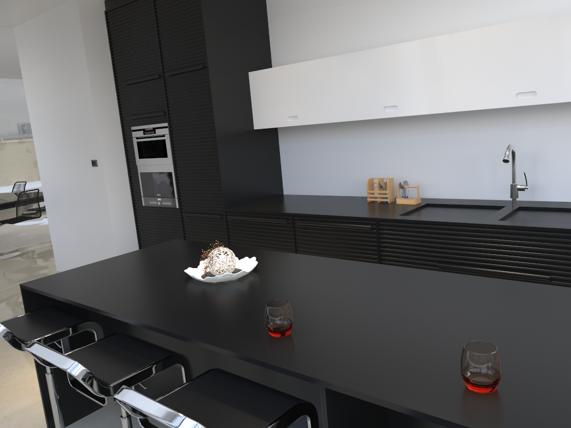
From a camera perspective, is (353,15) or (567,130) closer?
(567,130)

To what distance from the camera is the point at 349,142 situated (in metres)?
4.35

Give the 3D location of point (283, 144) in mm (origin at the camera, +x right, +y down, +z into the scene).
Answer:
(-19, -679, 4836)

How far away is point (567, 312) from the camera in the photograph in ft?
5.26

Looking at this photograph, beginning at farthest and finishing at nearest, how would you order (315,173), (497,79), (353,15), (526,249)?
(315,173), (353,15), (497,79), (526,249)

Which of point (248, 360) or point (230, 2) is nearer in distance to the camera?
point (248, 360)

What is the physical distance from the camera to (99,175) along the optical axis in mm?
5043

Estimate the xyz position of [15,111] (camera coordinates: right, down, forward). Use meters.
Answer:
(-6.14, -2.33, 11.26)

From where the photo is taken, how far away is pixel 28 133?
461 inches

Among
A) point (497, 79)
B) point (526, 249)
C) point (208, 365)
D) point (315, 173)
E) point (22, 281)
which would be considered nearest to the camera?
point (208, 365)

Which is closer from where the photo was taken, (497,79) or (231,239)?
(497,79)

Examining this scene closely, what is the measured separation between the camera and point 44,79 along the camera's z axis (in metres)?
5.42

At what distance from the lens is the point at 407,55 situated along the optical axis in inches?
138

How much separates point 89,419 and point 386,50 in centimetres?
310

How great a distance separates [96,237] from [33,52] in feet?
7.13

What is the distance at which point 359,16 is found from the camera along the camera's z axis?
13.3 feet

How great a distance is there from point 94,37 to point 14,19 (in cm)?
119

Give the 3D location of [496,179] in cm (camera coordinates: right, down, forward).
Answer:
(155, -26, 362)

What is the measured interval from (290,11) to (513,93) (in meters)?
2.22

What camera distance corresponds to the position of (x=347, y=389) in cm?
127

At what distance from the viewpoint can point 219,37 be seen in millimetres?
4207

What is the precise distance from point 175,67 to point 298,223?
1.85m

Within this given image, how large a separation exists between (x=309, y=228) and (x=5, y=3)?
3653 mm
